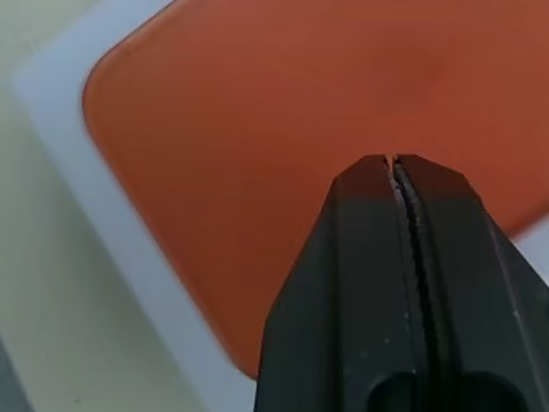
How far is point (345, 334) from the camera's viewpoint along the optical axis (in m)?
0.062

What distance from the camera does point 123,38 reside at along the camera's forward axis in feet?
0.422

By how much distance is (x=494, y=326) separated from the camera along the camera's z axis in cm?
6.1

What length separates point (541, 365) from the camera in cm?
5.9

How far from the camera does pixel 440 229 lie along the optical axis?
70mm

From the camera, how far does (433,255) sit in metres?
0.068

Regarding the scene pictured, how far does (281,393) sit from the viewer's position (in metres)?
0.061

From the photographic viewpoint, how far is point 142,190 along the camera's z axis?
0.119 m
